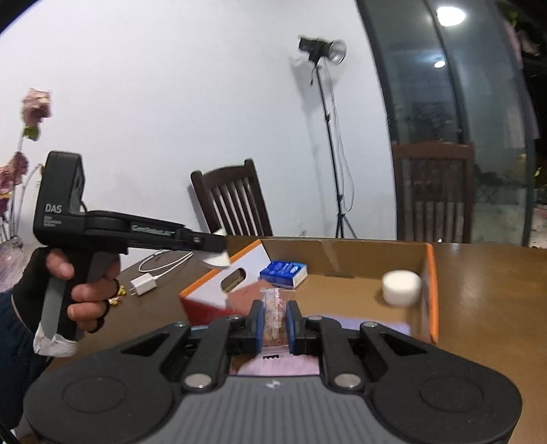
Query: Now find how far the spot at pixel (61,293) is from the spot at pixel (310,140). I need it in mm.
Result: Approximately 1926 mm.
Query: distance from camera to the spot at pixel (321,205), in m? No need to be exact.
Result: Close to 2.00 m.
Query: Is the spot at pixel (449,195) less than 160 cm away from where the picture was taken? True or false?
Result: True.
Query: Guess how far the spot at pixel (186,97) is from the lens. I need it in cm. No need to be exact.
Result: Close to 87 cm.
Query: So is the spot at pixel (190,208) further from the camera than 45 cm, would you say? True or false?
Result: True.
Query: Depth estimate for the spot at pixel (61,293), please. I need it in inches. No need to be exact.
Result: It's about 6 in away.
